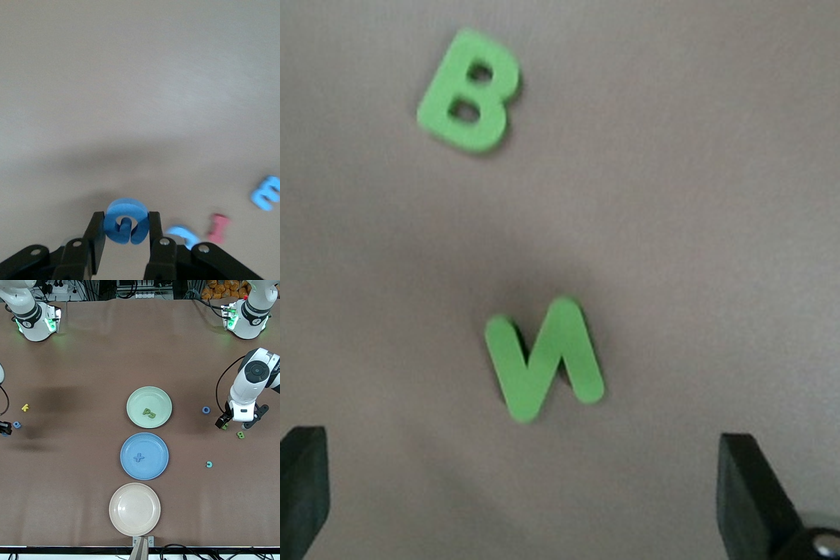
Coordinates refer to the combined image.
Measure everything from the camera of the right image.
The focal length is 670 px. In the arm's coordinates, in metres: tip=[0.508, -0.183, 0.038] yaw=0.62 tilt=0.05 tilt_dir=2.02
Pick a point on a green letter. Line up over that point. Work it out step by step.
Green letter: at (546, 364)
Going straight down, the gripper lands at: (531, 416)
Offset right in the picture ≈ 0.005 m
Offset up in the picture ≈ 0.016 m
Picture right, in the arm's axes = (cos(yaw), sin(yaw)) = (cos(0.62), sin(0.62)) = (0.814, 0.581)
Picture up, in the arm's axes = (-sin(yaw), cos(yaw)) = (-0.581, 0.814)
Move = offset right × picture right + offset up × picture up = 0.005 × (0.814, 0.581) + 0.016 × (-0.581, 0.814) = (-0.005, 0.016) m
Target = tip + move = (0.508, -0.183) + (-0.005, 0.016) = (0.503, -0.167) m
Length of the move = √((-0.005)² + 0.016²) = 0.017 m
Lined up before moving (within 0.02 m)? 0.017 < 0.02, so yes
